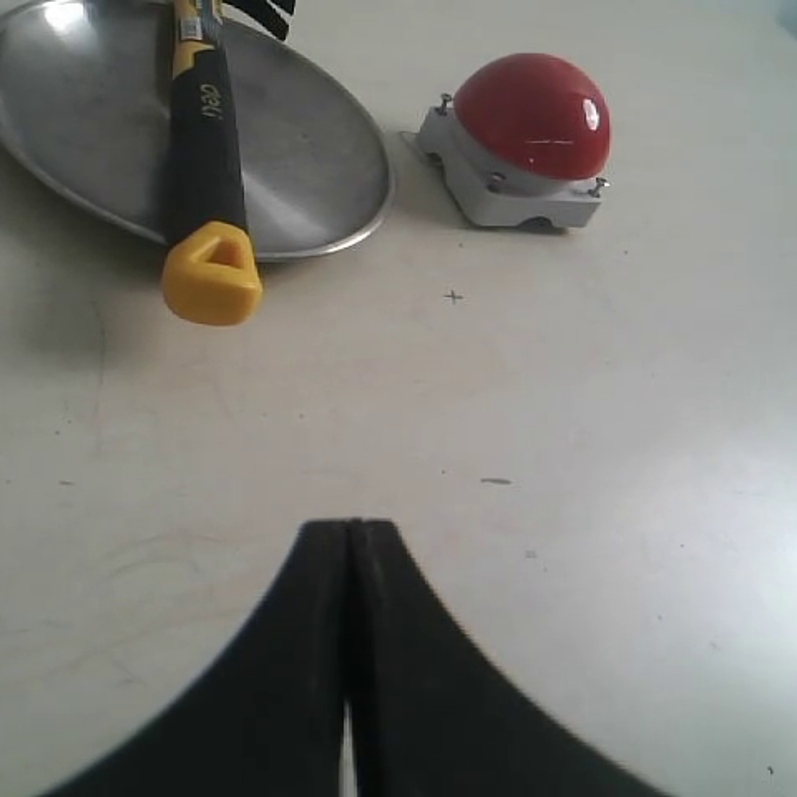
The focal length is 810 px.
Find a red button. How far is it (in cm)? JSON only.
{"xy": [527, 107], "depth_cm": 39.9}
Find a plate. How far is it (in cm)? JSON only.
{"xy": [70, 73], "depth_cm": 36.9}
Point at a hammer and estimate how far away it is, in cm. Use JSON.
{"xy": [210, 283], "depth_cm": 25.6}
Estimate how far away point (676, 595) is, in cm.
30.1
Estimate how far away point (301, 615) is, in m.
0.088
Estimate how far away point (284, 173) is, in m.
0.384
